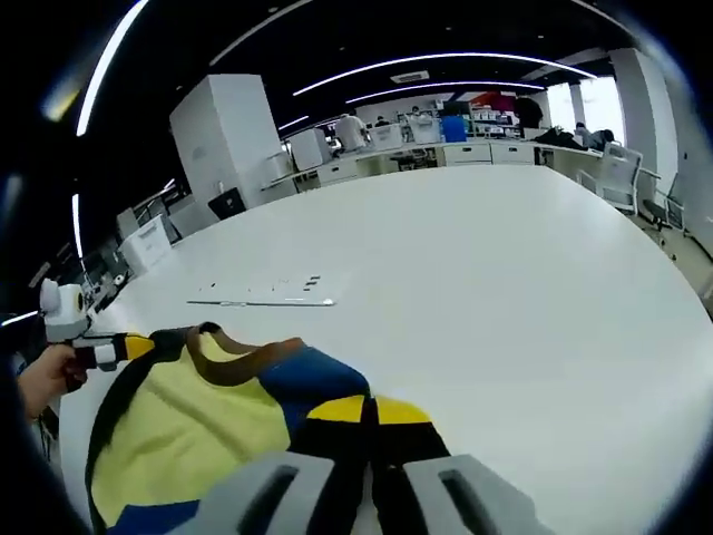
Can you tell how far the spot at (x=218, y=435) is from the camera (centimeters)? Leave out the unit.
11
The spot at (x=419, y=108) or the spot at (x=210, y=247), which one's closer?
spot at (x=210, y=247)
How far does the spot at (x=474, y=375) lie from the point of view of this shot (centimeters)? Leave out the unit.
12
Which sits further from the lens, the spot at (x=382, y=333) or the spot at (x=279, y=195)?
spot at (x=279, y=195)
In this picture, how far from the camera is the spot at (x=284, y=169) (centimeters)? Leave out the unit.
208
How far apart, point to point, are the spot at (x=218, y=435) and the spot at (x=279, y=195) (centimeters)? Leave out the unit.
296
